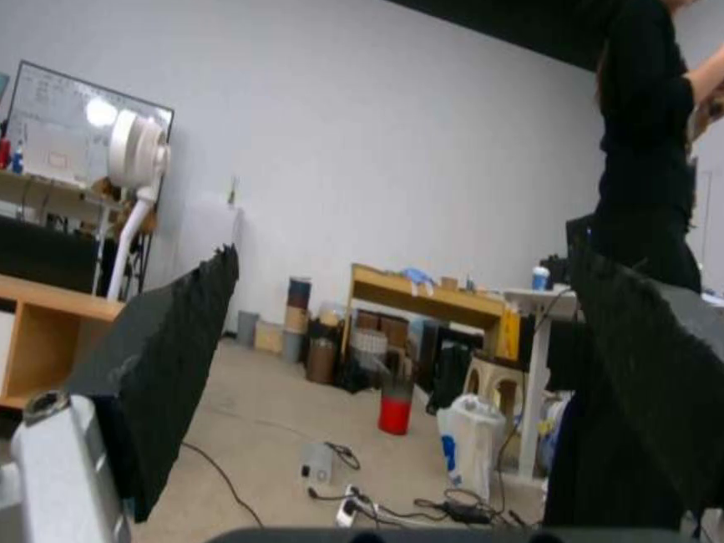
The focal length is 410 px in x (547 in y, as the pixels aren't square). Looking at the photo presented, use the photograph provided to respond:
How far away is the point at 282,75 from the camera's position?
15.016 ft

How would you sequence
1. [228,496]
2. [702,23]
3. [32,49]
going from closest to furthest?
[228,496], [702,23], [32,49]

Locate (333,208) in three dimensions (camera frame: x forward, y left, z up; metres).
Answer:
(4.585, 0.319, 0.541)

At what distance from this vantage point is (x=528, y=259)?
4847mm

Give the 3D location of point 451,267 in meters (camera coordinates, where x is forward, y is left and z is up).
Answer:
(4.731, -1.046, 0.041)

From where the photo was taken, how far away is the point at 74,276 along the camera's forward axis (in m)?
1.578

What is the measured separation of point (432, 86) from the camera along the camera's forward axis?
4.804 m

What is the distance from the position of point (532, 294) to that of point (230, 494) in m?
1.533

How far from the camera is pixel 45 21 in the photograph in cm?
425.7

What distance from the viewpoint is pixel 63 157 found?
7.990 feet

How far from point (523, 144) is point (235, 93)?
3418mm

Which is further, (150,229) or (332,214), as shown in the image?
(332,214)

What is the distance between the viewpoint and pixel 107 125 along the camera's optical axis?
13.636 ft

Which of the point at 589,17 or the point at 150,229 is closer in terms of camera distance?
the point at 150,229

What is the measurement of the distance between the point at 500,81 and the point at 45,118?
195.70 inches

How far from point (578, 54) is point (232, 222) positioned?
452.5 cm

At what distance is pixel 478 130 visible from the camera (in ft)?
15.907

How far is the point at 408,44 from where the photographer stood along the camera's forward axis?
188.64 inches

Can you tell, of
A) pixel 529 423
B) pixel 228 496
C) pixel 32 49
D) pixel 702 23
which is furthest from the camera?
pixel 32 49

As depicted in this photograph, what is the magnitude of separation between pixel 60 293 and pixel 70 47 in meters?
3.981

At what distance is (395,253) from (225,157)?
2043 mm

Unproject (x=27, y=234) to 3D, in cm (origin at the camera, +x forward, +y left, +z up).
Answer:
(157.4, 128.0, 10.7)

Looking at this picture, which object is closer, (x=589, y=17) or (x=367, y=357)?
(x=367, y=357)
